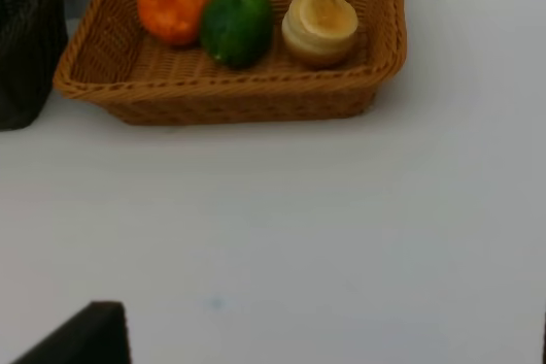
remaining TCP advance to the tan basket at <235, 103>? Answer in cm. approx. 40.4 centimeters
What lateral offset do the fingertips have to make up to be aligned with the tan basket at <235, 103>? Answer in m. left 0.070 meters
